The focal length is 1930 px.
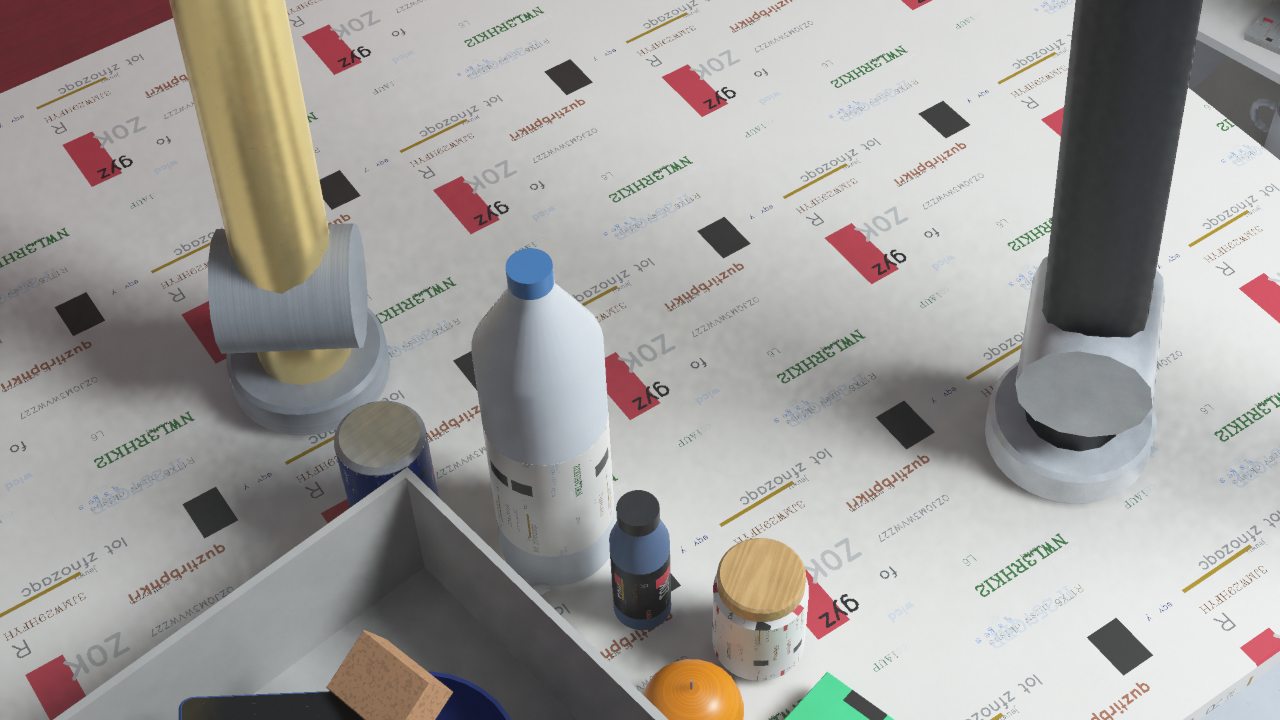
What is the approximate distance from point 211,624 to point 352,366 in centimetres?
29.5

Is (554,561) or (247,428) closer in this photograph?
(554,561)

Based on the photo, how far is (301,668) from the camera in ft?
4.583

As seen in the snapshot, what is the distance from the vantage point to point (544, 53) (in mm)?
1797

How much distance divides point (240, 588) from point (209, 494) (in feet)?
0.692

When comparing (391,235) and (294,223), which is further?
(391,235)

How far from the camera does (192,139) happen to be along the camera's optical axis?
1739mm

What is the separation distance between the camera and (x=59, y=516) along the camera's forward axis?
4.882 ft

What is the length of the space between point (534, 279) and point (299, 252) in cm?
27.4

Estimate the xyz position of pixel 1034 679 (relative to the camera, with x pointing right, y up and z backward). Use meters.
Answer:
(0.281, -0.228, -1.380)

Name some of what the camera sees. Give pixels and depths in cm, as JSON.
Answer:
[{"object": "jar", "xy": [760, 609], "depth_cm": 131.0}, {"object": "box", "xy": [387, 683], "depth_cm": 125.8}]

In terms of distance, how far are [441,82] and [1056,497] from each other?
0.689 meters

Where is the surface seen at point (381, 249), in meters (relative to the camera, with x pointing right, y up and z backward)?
(-0.221, 0.094, -1.651)

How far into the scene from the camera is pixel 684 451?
151.1 centimetres

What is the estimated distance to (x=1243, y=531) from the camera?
1453 millimetres

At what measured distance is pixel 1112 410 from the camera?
1.387 m

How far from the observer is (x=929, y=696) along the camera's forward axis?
4.506 feet
